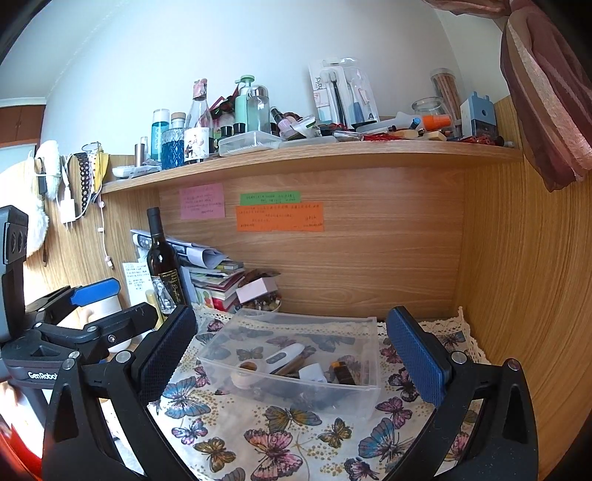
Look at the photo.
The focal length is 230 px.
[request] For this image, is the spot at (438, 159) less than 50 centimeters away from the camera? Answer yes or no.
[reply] Yes
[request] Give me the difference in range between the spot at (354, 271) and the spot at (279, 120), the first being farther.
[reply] 12.1 centimeters
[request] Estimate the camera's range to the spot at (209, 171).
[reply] 29.6 centimeters
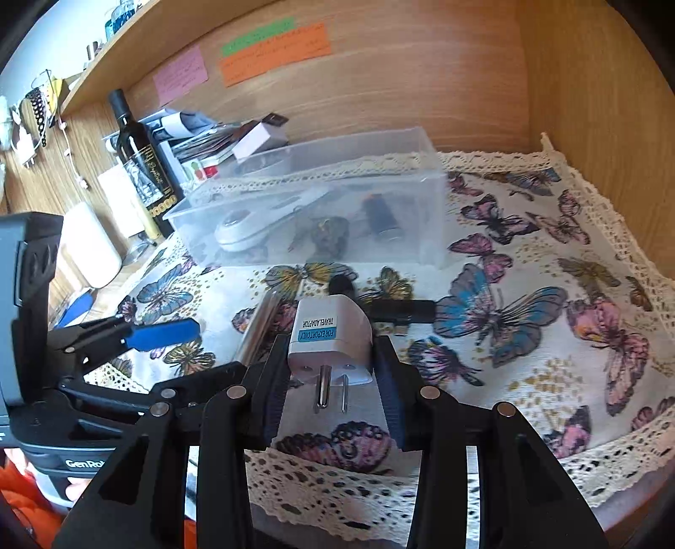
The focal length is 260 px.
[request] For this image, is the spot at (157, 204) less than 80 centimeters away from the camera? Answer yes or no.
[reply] Yes
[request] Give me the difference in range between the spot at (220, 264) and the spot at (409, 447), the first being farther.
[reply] 19.4 centimeters
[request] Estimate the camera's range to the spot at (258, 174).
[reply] 36.2 centimeters
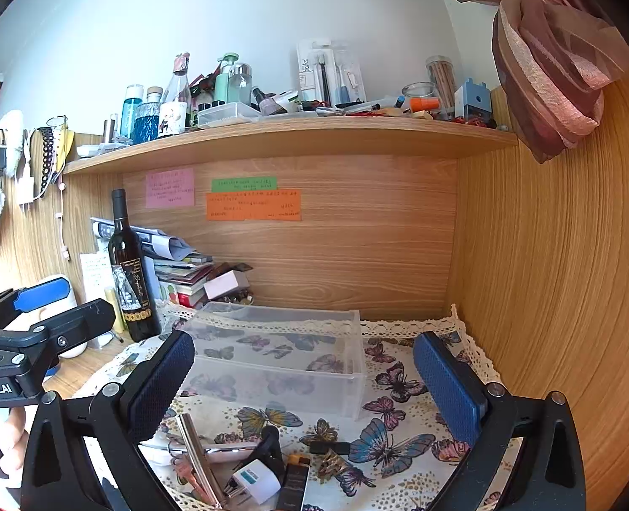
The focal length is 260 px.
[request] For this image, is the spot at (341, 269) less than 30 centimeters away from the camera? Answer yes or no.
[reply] No
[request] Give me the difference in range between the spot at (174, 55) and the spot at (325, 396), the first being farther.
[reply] 17.4 centimeters
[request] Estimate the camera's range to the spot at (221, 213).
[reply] 52.3 centimeters
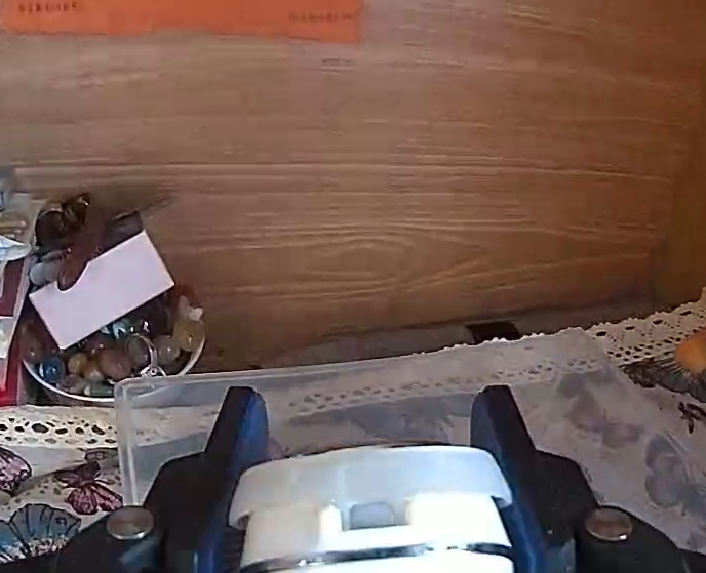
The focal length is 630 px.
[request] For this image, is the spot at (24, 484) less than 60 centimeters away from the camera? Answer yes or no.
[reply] Yes
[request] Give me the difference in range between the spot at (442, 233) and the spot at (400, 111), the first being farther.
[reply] 6.3 centimeters
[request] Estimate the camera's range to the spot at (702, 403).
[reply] 42.0 centimeters
